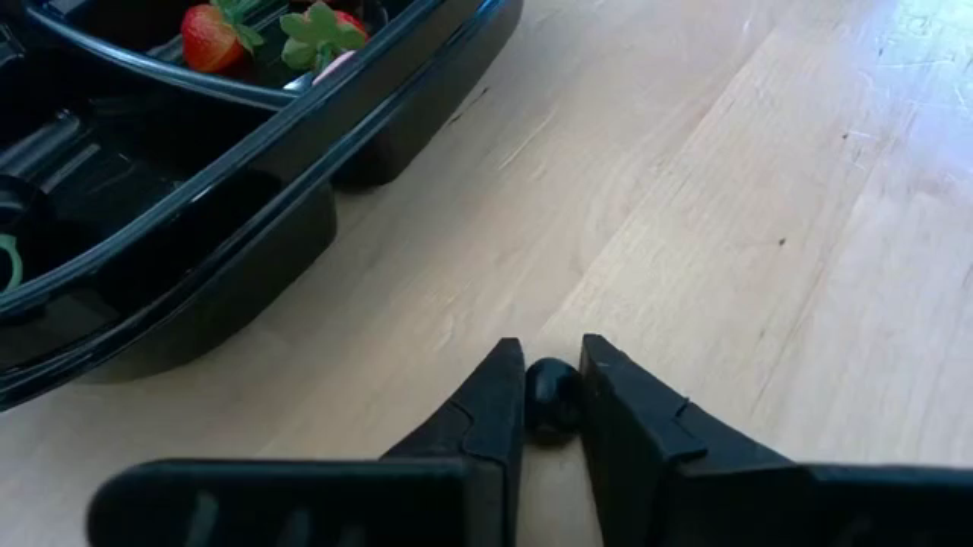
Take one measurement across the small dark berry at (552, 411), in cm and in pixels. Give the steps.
Real span: about 1.6 cm
Endpoints: (551, 446), (554, 359)
Apparent span = sqrt((554 - 551)^2 + (446 - 359)^2) = 87 px
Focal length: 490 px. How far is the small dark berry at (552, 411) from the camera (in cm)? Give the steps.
Distance from the camera = focal length * real span / apparent span = 490 * 1.6 / 87 = 9.0 cm
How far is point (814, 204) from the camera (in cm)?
11.0
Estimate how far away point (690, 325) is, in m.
0.10
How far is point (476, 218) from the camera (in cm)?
12.1
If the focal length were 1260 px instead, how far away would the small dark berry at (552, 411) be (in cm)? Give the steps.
Distance from the camera = focal length * real span / apparent span = 1260 * 1.6 / 87 = 23.2 cm
